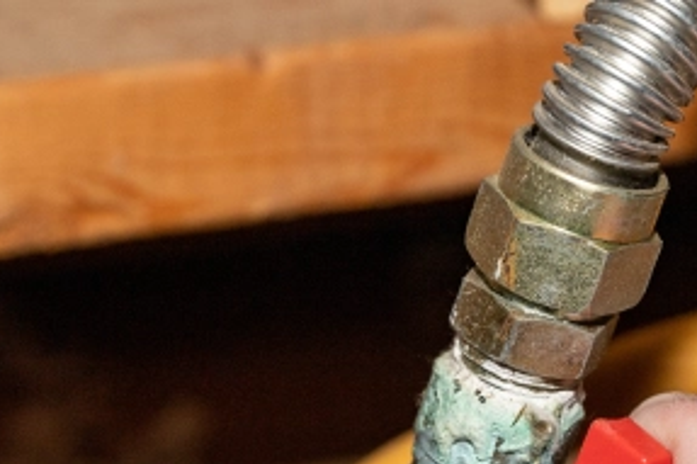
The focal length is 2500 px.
<question>Compute the real length of the brass hex nut located at (557, 261). Use cm.</question>
<answer>That's around 3.9 cm.</answer>
